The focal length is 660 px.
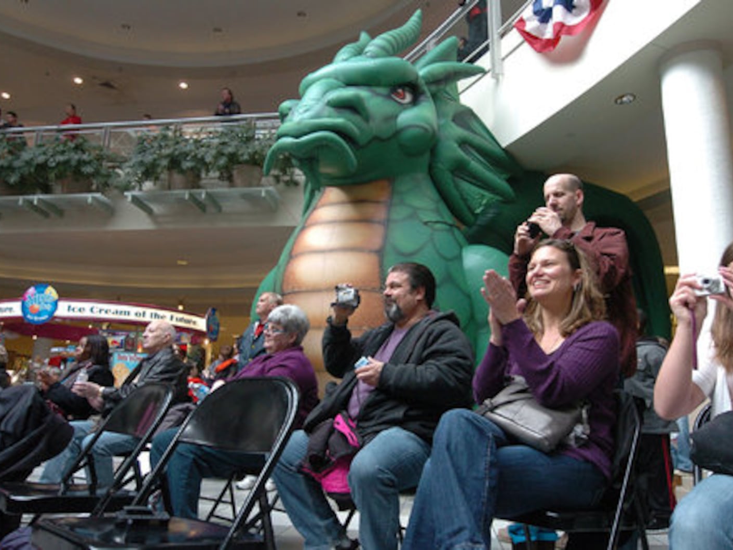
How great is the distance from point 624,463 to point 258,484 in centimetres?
92

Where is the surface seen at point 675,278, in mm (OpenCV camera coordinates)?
(4735, 56, 10159)

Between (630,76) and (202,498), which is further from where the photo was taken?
(630,76)

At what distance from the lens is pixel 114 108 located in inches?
608

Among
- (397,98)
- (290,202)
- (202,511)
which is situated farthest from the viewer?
(290,202)

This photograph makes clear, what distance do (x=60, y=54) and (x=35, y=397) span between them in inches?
516

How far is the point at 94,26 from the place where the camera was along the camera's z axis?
43.4 feet

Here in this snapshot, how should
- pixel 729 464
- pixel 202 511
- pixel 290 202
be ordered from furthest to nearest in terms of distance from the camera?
pixel 290 202, pixel 202 511, pixel 729 464

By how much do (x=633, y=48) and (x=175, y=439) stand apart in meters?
3.74

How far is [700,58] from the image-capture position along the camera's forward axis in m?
4.03

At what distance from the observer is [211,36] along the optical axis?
13555 millimetres

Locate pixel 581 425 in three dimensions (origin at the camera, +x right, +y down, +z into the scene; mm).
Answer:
(540, 376, 1656)

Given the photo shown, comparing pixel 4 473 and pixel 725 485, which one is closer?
pixel 725 485

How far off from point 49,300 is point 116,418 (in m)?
6.89

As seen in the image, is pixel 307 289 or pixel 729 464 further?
pixel 307 289

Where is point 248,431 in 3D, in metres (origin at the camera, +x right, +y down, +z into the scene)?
(-0.34, 0.44, 1.85)

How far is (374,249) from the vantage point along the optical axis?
14.3 ft

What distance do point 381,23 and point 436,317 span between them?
36.9 ft

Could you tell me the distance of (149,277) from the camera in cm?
1231

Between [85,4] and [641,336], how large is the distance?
12795 mm

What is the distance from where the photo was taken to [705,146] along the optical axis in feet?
13.0

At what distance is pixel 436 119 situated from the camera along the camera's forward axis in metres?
4.88

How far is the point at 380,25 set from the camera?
12437mm
